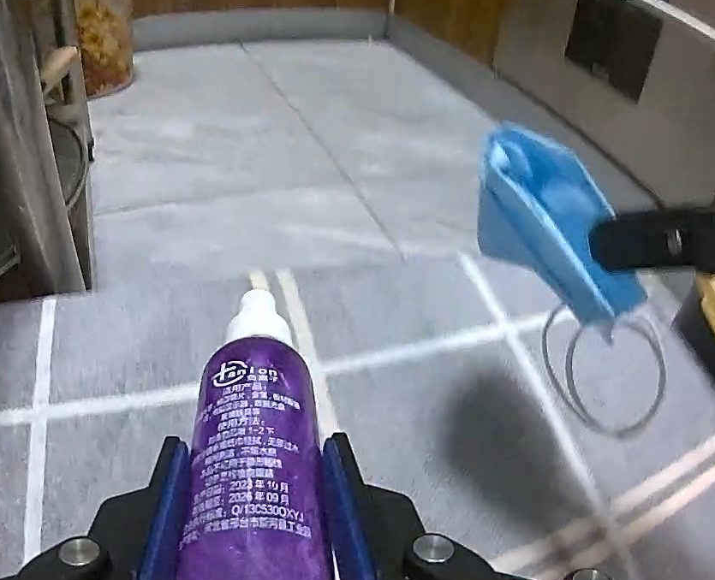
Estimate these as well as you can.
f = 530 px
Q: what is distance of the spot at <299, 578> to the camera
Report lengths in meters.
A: 0.078
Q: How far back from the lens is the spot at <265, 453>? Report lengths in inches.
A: 3.9
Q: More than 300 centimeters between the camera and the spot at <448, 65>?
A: No
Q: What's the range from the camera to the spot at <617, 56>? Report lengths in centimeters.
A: 76.1
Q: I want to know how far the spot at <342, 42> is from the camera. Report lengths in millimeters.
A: 1399
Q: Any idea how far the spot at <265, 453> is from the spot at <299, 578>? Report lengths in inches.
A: 1.1
